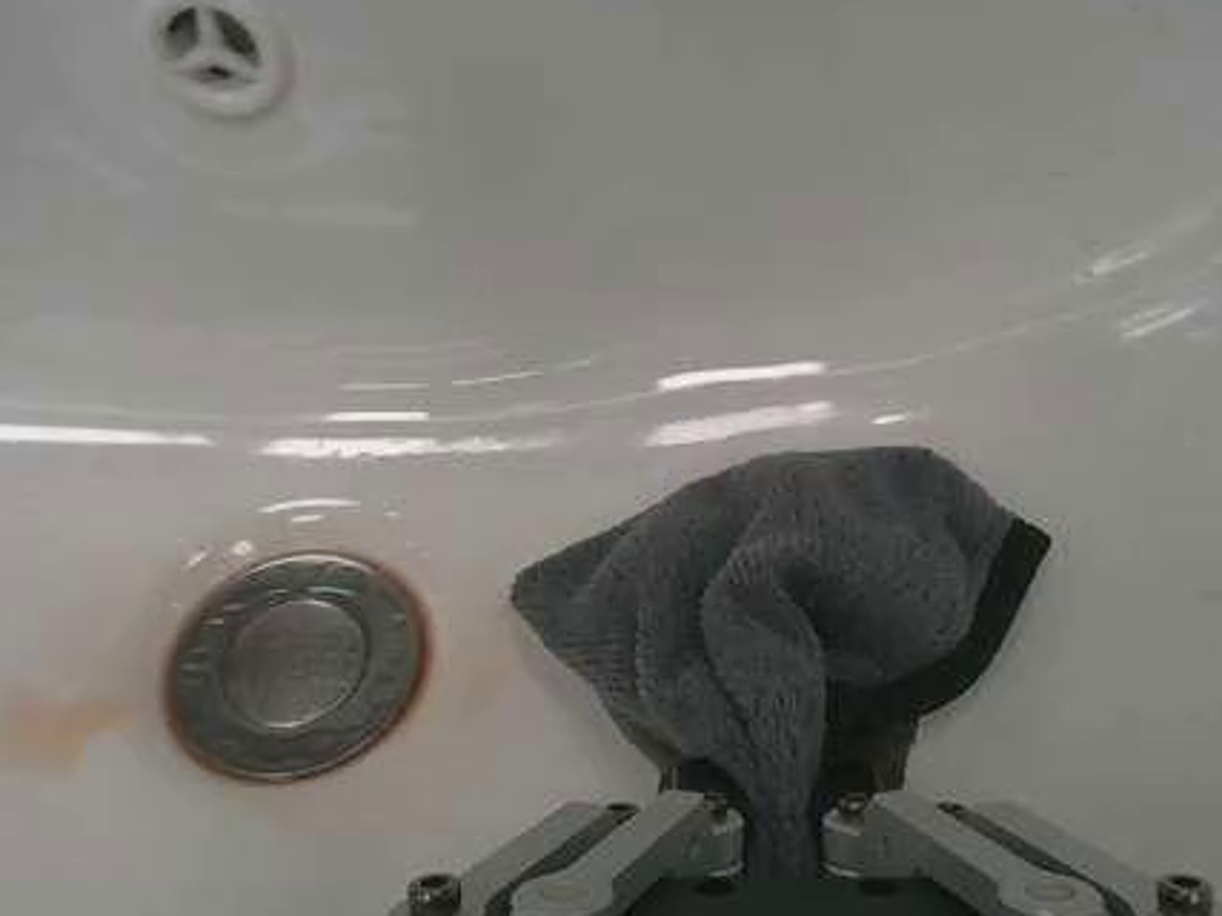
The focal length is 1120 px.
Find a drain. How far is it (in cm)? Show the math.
Location: (299, 665)
Endpoints: (176, 726), (414, 607)
Size in the image = √((414 - 176)² + (726 - 607)²) = 266 px
True size ≈ 6.0 cm
Depth = focal length × true size / size in the image = 1120 × 6.0 / 266 = 25.3 cm
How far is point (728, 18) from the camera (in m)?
0.223
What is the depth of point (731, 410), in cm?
27.2
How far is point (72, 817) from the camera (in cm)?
24.7
